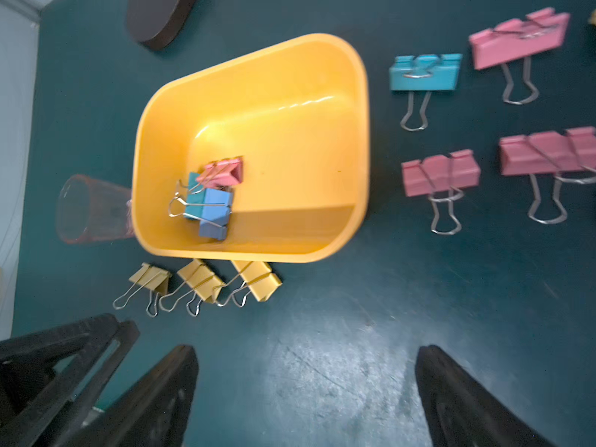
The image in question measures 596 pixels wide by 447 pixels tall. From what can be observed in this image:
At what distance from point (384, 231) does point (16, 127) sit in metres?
0.745

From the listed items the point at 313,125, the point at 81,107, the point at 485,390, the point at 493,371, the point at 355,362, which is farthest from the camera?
the point at 81,107

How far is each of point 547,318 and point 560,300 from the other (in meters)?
0.014

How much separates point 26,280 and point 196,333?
1.416 feet

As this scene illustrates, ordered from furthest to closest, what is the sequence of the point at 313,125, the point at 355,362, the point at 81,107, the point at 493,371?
the point at 81,107, the point at 313,125, the point at 355,362, the point at 493,371

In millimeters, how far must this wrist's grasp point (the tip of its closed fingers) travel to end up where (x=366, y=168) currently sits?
119

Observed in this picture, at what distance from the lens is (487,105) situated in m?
0.198

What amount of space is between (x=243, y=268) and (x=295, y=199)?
0.280 ft

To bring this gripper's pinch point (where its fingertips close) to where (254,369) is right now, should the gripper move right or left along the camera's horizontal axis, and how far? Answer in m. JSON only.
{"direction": "left", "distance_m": 0.047}

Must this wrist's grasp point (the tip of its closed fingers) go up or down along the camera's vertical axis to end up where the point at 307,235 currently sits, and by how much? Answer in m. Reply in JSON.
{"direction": "up", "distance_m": 0.038}

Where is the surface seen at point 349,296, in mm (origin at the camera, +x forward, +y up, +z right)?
(230, -61, 48)

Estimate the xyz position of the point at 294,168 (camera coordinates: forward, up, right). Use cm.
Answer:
(26.1, 5.4, -0.3)

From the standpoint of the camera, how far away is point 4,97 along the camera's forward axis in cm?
50.5

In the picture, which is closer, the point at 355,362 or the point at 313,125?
the point at 355,362

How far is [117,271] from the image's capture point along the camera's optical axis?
371 millimetres

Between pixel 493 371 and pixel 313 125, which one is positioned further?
pixel 313 125

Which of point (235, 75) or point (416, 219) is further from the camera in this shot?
point (235, 75)

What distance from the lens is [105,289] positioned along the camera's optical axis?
0.377 metres

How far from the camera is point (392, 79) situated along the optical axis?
0.725 ft

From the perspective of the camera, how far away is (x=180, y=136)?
304 mm

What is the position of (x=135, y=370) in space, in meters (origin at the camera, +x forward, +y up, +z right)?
(0.336, -0.180, -0.214)

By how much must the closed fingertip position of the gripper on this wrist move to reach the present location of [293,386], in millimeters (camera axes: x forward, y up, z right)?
(148, -97, -5)

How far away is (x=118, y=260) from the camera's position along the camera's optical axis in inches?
14.62

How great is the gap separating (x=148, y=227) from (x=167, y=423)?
22.5 cm

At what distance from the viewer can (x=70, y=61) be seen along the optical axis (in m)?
0.491

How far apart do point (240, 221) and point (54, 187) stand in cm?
43.4

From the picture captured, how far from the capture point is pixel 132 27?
38.1 centimetres
